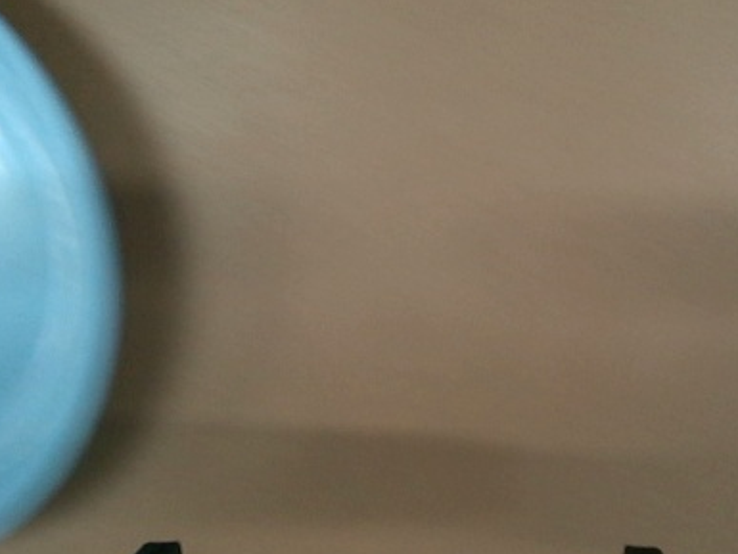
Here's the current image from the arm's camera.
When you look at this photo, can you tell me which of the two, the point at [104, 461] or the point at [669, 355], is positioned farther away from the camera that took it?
The point at [104, 461].
